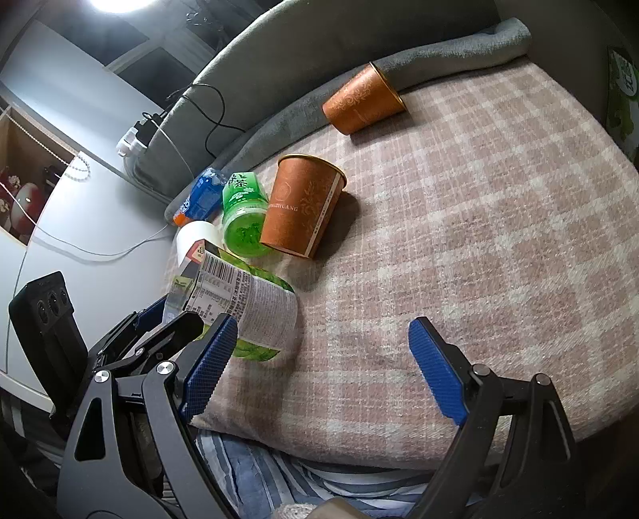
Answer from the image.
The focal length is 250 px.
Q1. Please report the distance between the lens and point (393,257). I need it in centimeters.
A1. 19 cm, roughly.

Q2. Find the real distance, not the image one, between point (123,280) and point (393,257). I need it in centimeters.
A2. Close to 62 cm.

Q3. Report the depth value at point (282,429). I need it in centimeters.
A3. Estimated at 17 cm.

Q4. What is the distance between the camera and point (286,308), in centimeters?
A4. Estimated at 20 cm.

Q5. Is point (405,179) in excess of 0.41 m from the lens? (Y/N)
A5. N.

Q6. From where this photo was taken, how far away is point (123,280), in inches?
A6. I'd say 18 in.

